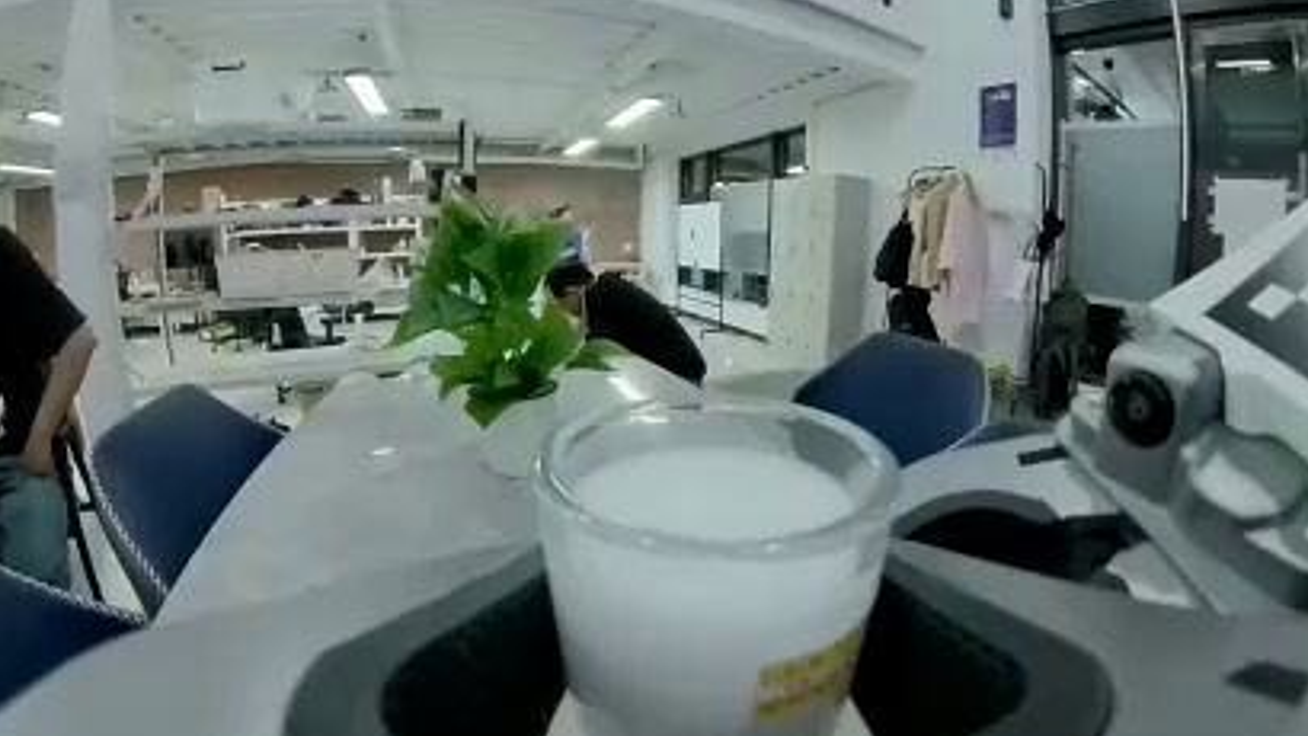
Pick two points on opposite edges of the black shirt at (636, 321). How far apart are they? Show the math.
True size ≈ 55.2 cm
Endpoints: (586, 299), (700, 349)
Size in pixels = sqrt((700 - 586)^2 + (349 - 299)^2) = 124 px
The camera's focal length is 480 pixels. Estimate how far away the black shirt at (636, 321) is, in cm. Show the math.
Depth = focal length * true size / size in pixels = 480 * 55.2 / 124 = 213.7 cm
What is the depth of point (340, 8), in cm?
251.7
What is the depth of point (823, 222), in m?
4.163
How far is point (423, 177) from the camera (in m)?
2.569
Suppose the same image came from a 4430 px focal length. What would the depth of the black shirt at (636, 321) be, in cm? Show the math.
Depth = focal length * true size / size in pixels = 4430 * 55.2 / 124 = 1972.1 cm
